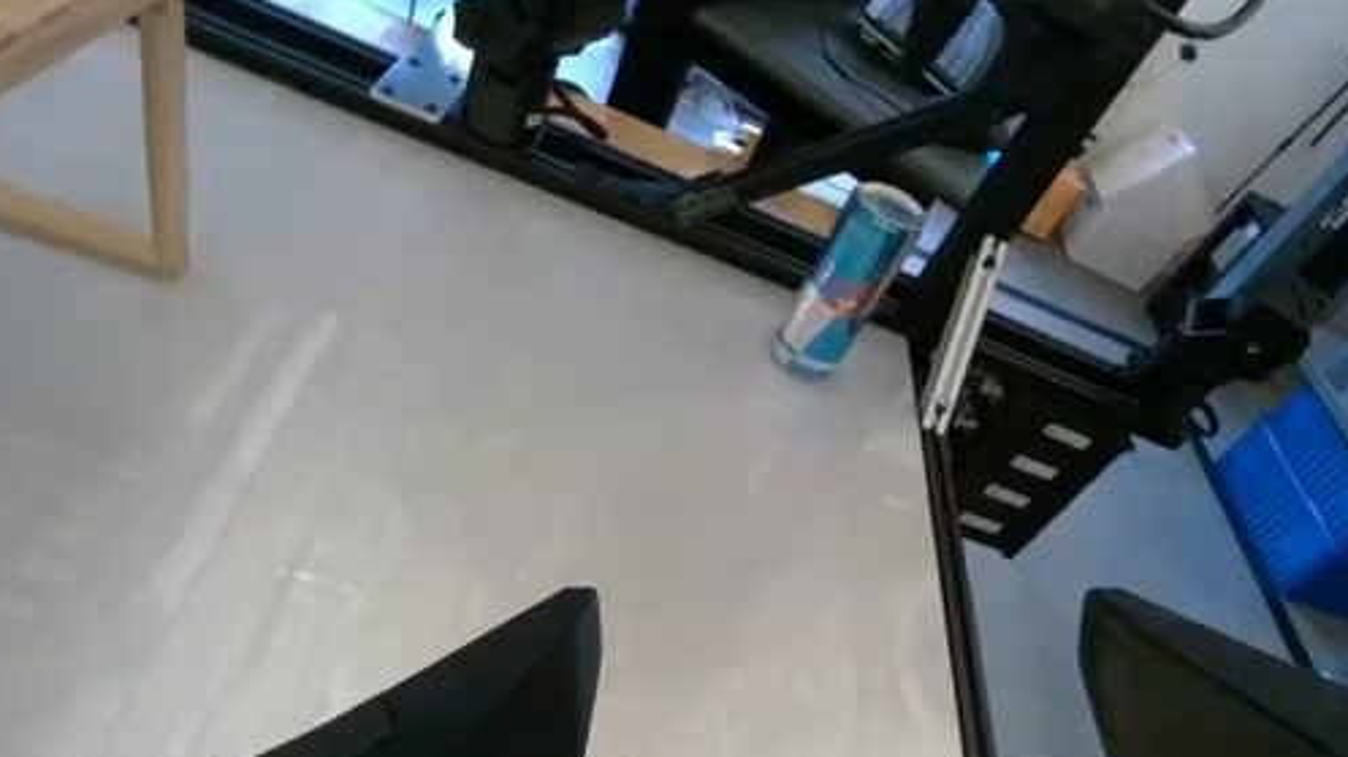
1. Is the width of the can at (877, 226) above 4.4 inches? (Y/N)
N
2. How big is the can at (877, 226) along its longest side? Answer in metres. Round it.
Approximately 0.14 metres.
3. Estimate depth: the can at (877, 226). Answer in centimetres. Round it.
I'd say 55 centimetres.
